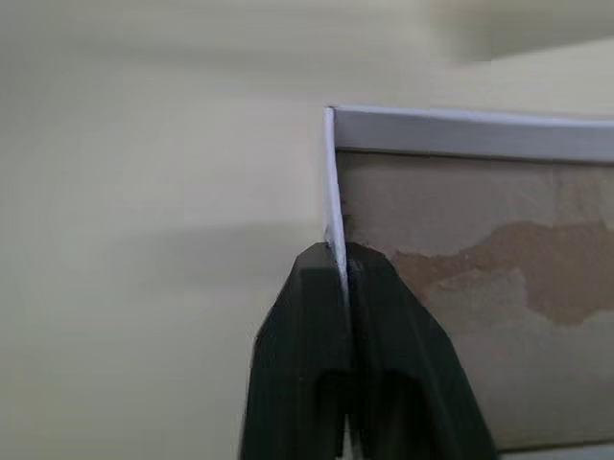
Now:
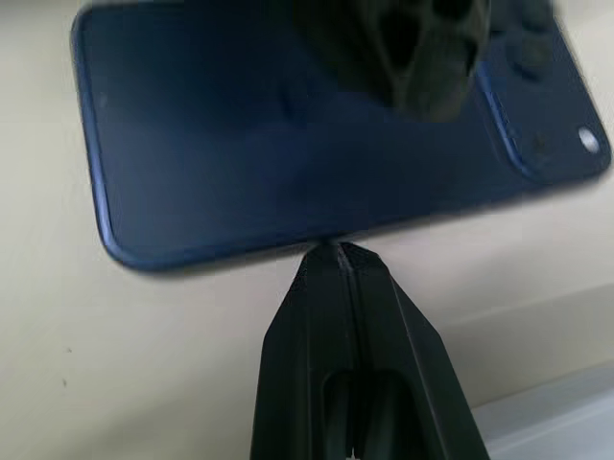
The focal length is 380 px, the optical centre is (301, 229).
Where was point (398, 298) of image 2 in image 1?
on the gripper
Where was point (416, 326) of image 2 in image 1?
on the gripper
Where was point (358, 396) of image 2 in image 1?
on the gripper
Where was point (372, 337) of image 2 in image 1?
on the gripper
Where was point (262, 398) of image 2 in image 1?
on the gripper
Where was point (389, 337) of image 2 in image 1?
on the gripper
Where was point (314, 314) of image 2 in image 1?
on the gripper
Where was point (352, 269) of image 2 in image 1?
on the gripper
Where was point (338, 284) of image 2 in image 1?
on the gripper
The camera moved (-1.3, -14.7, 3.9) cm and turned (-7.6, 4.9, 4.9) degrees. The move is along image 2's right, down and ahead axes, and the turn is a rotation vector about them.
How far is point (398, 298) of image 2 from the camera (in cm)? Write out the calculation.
In image 1: it moves with the camera, so can't triangulate
Depth ≈ 7.0 cm
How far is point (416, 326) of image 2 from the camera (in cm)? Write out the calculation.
In image 1: it moves with the camera, so can't triangulate
Depth ≈ 6.6 cm
